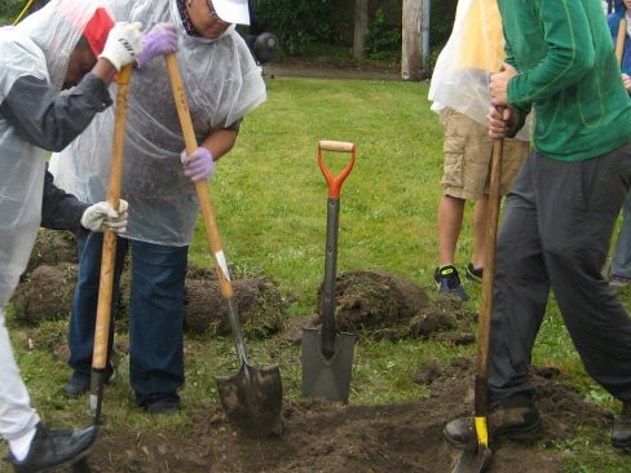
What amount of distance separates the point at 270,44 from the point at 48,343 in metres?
1.92

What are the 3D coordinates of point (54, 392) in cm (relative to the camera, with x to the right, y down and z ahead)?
(-111, 67, 508)

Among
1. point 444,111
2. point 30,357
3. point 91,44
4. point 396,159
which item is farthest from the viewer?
point 396,159

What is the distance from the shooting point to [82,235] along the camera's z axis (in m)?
4.97

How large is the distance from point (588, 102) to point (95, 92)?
1.76 meters

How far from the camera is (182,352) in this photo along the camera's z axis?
17.3 ft

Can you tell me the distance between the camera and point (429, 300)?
6453mm

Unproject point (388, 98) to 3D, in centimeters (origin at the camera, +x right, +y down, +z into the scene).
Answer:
(103, -196, 1708)

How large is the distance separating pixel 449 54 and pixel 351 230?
7.32 feet

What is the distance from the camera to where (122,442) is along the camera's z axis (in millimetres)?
4547

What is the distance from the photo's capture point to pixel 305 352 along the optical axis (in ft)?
16.9

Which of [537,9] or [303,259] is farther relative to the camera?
[303,259]

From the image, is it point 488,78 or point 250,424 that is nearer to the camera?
point 250,424

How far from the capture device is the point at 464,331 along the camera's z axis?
6100mm

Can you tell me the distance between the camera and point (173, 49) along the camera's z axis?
4390 millimetres

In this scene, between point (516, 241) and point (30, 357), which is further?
point (30, 357)

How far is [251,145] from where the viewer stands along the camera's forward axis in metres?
12.5

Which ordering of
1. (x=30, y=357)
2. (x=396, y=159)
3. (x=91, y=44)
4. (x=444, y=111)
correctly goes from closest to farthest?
(x=91, y=44), (x=30, y=357), (x=444, y=111), (x=396, y=159)

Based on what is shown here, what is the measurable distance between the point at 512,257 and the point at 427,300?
1767 mm

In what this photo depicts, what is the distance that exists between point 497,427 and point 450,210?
2.25 m

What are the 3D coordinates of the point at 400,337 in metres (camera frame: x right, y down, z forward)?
(0.41, 0.50, 6.03)

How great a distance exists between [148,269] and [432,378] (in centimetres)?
144

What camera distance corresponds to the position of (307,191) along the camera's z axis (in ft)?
32.2
